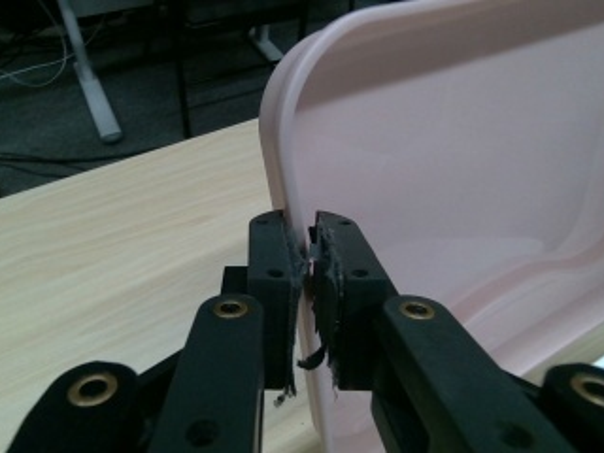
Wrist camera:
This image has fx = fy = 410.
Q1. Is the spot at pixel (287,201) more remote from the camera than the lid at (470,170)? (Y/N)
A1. N.

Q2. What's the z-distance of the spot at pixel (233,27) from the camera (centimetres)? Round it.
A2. 114 centimetres.

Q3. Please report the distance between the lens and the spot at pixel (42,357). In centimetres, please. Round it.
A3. 29 centimetres.

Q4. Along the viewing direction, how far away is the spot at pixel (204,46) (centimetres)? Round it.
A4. 172 centimetres.

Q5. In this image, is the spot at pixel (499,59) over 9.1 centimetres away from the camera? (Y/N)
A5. Y.

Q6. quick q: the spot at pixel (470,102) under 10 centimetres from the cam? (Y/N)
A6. N.

